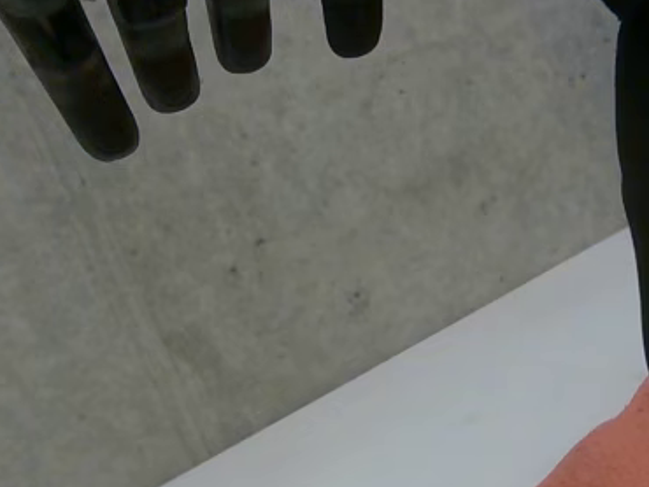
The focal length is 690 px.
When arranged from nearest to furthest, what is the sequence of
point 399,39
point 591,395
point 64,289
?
point 591,395
point 64,289
point 399,39

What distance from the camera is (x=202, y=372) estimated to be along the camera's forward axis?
25.53 inches

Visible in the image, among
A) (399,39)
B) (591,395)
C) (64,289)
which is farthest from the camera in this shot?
(399,39)

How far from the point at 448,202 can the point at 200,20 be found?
0.325 meters

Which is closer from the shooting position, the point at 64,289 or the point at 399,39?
the point at 64,289

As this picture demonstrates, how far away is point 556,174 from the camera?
869 millimetres

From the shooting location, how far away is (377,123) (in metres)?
0.764

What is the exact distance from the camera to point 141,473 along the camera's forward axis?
61.4 centimetres

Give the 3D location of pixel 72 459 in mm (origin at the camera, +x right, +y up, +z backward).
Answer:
(-216, -187, -592)

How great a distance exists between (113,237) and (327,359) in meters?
0.239

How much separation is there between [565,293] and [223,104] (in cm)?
39.4

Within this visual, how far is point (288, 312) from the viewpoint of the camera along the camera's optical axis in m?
0.693

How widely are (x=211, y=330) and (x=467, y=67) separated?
435 millimetres

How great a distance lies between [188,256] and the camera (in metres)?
0.657

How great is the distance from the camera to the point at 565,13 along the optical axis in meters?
0.906

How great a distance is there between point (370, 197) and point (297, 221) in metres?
0.091

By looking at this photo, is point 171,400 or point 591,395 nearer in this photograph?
point 591,395

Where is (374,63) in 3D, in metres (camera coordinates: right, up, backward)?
(0.056, 0.195, -0.770)

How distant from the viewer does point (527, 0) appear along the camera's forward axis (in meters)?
0.879

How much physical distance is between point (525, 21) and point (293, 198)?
0.402 meters

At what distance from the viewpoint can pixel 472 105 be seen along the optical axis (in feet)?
2.697

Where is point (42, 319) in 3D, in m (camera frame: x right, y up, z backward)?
(-0.239, -0.066, -0.598)

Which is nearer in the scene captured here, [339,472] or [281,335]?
[339,472]
